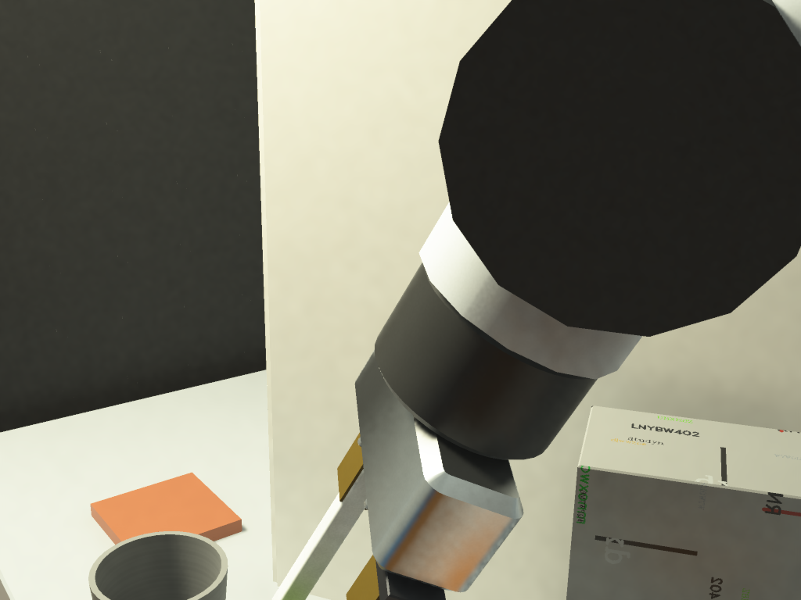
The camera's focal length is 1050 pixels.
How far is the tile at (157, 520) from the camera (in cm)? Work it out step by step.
True size: about 8.0 cm
Edges: (108, 536), (221, 500)
Apparent size = sqrt((221 - 108)^2 + (536 - 500)^2) = 119 px
Depth = focal length * true size / apparent size = 1050 * 8.0 / 119 = 70.6 cm
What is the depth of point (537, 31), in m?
0.263
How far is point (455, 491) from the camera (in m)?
0.316
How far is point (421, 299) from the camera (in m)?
0.330
